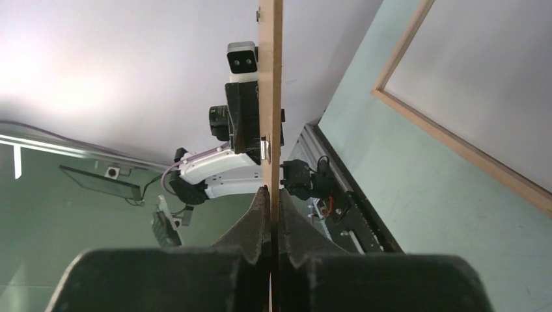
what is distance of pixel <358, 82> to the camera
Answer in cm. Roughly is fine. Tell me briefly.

Pixel <358, 82> appears at a camera distance of 75 cm.

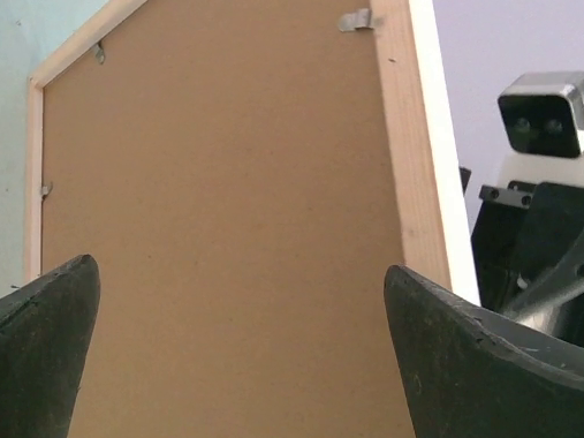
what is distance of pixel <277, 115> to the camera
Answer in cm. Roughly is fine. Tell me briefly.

Pixel <277, 115> appears at a camera distance of 23 cm.

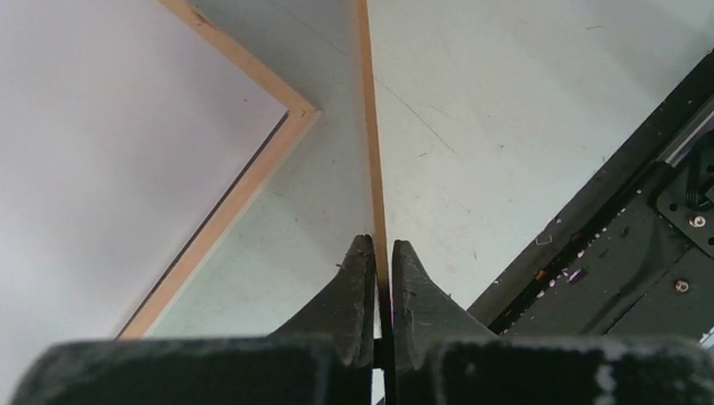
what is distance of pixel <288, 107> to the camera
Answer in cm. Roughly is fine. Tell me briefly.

Pixel <288, 107> appears at a camera distance of 40 cm.

